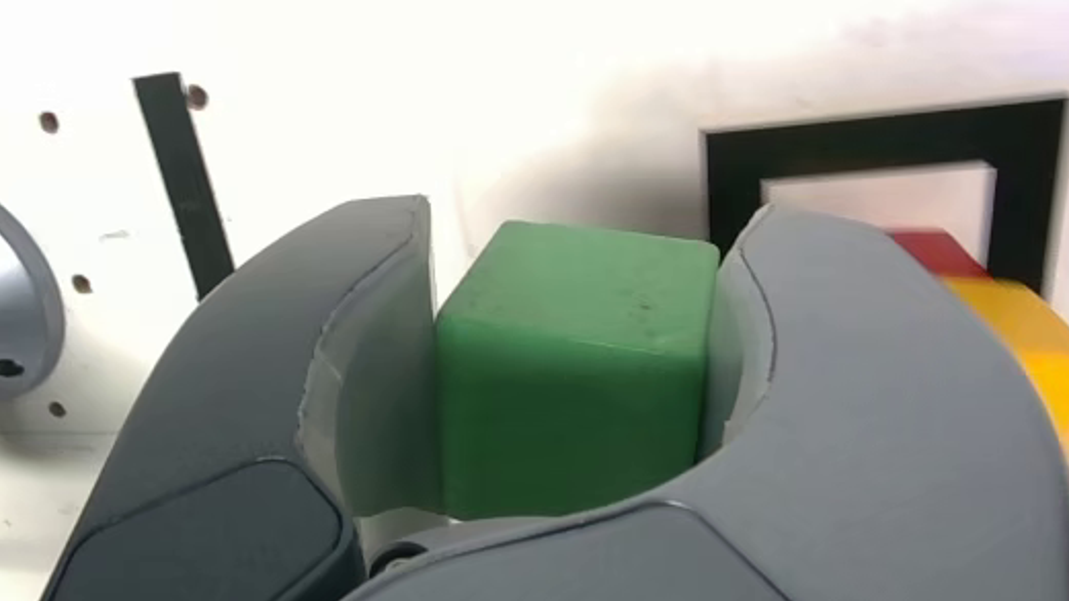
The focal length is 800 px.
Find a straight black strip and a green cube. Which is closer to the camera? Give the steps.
Straight black strip: at (159, 93), depth: about 28.5 cm
Green cube: at (587, 384), depth: about 10.7 cm
Comparison: 10.7 < 28.5
Answer: green cube
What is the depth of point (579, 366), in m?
0.11
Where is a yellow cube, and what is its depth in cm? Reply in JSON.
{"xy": [1043, 343], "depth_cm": 17.6}
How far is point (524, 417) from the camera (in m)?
0.11
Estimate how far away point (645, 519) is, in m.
0.06
